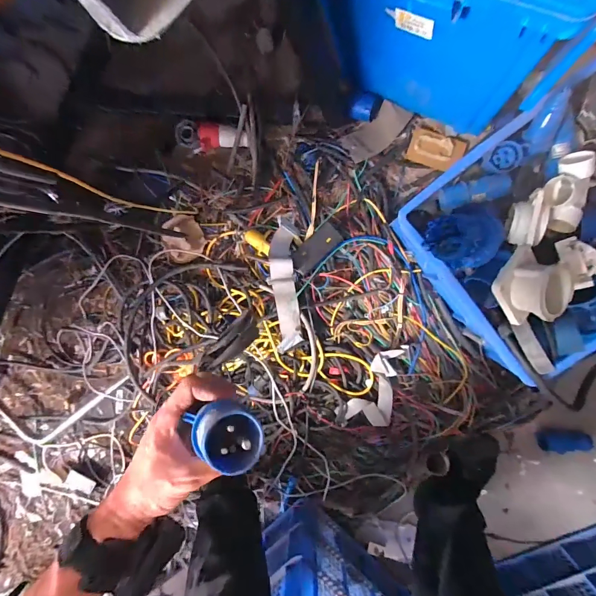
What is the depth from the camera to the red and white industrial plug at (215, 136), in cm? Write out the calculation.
Opposite edges: (174, 133), (248, 143)
Actual size across the line of sight ≈ 18.0 cm
Size in pixels = sqrt((248 - 174)^2 + (143 - 133)^2) = 75 px
Focal length ≈ 350 px
Distance from the camera = focal length * actual size / size in pixels = 350 * 18.0 / 75 = 84.0 cm
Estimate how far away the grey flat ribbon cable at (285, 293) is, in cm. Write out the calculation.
Opposite edges: (281, 217), (288, 350)
Actual size across the line of sight ≈ 30.7 cm
Size in pixels = sqrt((288 - 281)^2 + (350 - 217)^2) = 133 px
Distance from the camera = focal length * actual size / size in pixels = 350 * 30.7 / 133 = 80.8 cm
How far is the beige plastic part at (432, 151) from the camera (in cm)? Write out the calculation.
Opposite edges: (410, 139), (463, 156)
Actual size across the line of sight ≈ 13.1 cm
Size in pixels = sqrt((463 - 410)^2 + (156 - 139)^2) = 56 px
Distance from the camera = focal length * actual size / size in pixels = 350 * 13.1 / 56 = 81.9 cm
